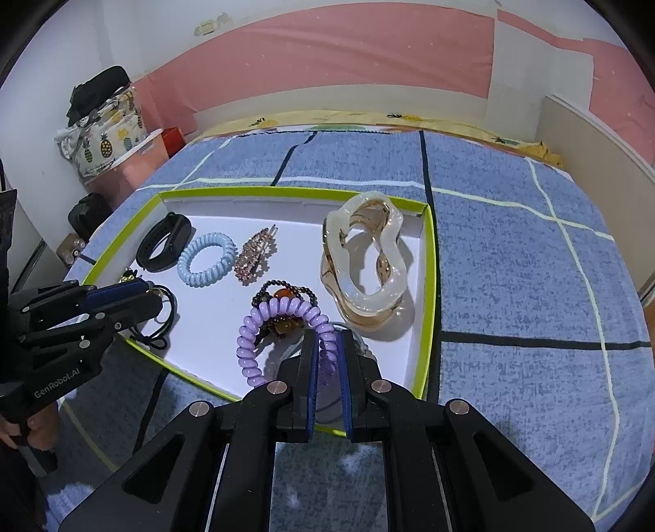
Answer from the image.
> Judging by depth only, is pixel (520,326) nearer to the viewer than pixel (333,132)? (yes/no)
Yes.
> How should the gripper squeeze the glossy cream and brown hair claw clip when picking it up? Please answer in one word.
Gently
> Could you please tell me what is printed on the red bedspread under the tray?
The bedspread is actually blue, with a pattern of black and pale lines.
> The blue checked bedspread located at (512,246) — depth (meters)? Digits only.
0.173
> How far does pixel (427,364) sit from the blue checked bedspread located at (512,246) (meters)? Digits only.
0.155
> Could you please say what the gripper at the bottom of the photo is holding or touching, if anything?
Apparently a purple coil hair tie
